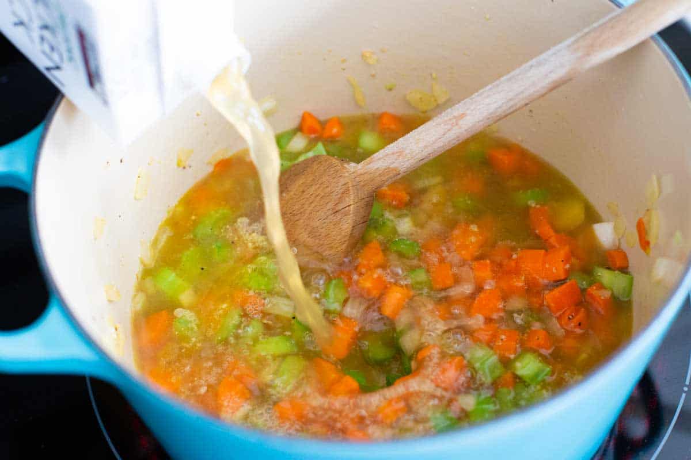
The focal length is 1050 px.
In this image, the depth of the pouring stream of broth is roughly 41 cm.
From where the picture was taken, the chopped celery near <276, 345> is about 43 cm away.
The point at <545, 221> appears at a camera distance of 47 cm.
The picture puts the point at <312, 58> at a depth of 49 cm.
